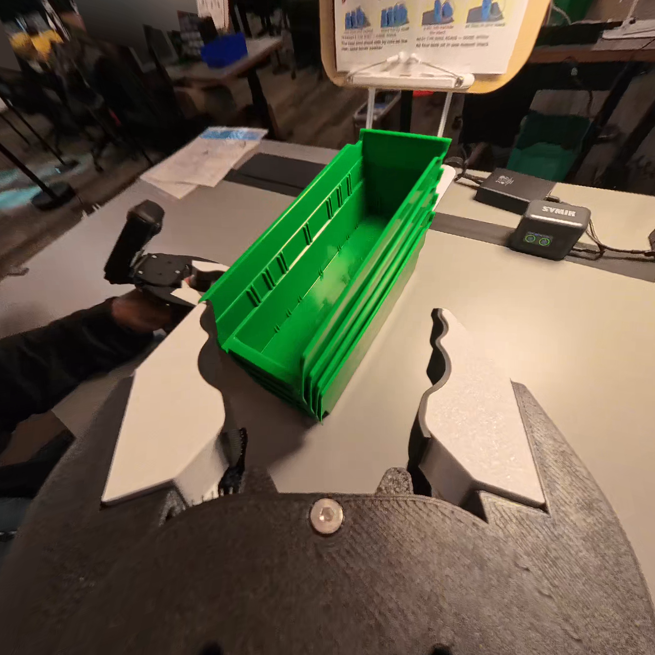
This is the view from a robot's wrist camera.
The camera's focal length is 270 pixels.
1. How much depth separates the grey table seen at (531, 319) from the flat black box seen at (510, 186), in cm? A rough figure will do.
10 centimetres
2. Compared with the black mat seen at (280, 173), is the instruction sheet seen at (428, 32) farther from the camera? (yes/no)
no
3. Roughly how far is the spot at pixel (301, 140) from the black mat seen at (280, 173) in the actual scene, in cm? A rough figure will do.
246 centimetres
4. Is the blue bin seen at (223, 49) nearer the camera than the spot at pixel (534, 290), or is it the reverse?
the spot at pixel (534, 290)
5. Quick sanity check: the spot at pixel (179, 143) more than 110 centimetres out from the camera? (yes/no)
yes
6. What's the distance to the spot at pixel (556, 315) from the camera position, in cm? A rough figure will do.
36 centimetres
